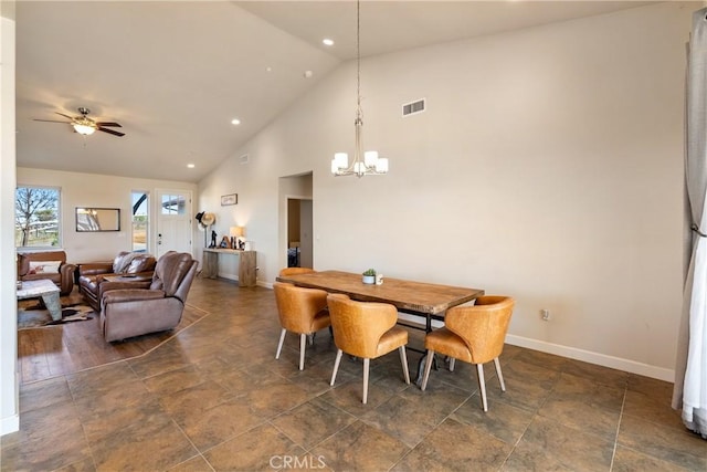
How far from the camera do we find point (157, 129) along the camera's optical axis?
6438 mm

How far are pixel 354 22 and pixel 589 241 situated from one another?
150 inches

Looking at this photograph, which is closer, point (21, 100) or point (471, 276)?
point (471, 276)

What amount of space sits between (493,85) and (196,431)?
4528 mm

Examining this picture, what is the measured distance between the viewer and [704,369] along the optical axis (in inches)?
78.5

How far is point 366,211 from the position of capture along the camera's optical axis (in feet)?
16.8

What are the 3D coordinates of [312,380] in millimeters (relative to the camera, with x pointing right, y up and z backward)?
(-384, -1343, -2871)

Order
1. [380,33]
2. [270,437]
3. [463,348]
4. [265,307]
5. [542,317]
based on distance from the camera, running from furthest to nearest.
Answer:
[265,307] > [380,33] > [542,317] > [463,348] > [270,437]

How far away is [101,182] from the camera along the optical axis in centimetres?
808

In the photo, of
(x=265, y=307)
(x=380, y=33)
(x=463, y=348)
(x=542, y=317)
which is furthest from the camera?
(x=265, y=307)

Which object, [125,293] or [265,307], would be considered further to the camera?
[265,307]

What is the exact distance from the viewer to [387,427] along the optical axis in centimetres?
219

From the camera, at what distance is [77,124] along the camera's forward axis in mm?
4953

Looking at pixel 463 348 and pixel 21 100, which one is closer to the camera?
pixel 463 348

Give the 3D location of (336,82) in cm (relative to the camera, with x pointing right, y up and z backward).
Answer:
(-31, 275, -554)

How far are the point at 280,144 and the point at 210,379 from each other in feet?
16.8

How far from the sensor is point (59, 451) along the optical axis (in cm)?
194

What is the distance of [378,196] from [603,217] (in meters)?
2.83

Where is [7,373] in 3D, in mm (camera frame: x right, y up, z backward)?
(-2335, -924, -2086)

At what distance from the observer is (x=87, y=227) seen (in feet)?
25.8

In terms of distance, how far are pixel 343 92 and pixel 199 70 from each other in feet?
7.60

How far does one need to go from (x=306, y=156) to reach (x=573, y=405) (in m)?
5.40

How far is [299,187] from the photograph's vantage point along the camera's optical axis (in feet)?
23.7
